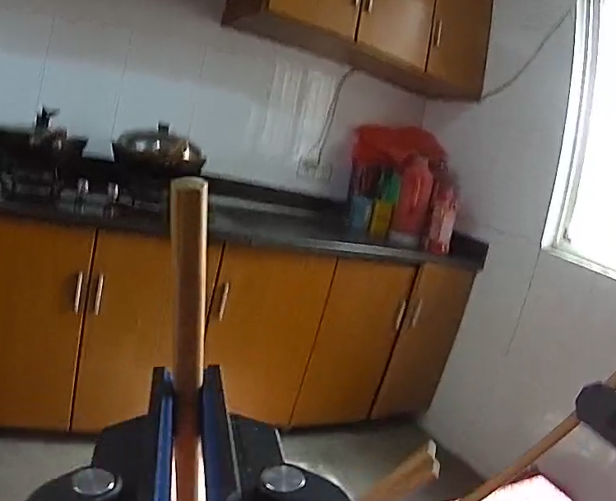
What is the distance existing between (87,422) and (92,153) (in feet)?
3.200

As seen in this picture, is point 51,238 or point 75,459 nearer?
point 51,238

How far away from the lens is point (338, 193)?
234.8 centimetres

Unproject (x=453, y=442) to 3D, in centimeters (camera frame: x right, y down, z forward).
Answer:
(68.3, 82.8, 208.0)

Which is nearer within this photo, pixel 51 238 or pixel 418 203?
pixel 51 238

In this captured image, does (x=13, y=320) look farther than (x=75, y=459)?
No

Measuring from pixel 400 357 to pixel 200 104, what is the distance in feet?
4.226

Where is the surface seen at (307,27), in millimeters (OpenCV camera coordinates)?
(28, -791, 1693)

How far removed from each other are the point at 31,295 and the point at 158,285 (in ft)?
1.205

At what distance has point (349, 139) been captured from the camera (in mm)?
2303

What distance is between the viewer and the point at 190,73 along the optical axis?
184.6 cm

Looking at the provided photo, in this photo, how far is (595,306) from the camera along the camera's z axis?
1.633 m

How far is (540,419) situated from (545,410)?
43 mm

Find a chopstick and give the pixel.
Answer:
(188, 298)

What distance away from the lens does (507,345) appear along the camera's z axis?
1946 millimetres

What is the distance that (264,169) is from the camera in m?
2.117

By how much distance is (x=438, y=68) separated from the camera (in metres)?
2.011

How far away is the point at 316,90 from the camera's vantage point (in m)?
2.154
